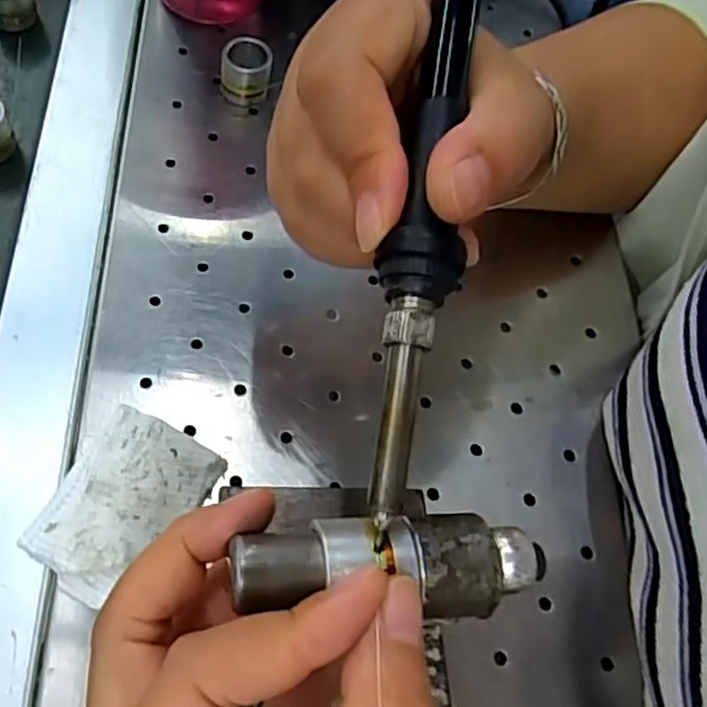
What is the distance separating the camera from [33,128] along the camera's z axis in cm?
32.1

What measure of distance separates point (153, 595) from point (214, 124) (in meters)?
0.250

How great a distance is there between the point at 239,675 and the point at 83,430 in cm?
15.1

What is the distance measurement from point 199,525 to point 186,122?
23.7 centimetres

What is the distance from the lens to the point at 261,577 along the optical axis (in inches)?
6.47

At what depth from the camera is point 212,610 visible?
184 millimetres

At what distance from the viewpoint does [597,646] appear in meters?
0.278

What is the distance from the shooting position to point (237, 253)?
310mm

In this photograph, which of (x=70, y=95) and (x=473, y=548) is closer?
(x=473, y=548)

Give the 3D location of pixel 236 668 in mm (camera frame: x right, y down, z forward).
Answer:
(-26, 65, 139)

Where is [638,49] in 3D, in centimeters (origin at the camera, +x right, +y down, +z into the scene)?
(10.8, -12.1, 30.1)

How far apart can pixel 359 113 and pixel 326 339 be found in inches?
5.47

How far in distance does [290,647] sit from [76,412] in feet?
0.521

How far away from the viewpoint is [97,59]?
1.133 ft

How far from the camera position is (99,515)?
24.1 cm

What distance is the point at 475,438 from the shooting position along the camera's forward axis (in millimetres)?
299

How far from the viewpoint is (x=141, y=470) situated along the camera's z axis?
255 millimetres

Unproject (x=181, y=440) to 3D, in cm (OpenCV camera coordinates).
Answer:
(-7.0, 3.4, 26.2)
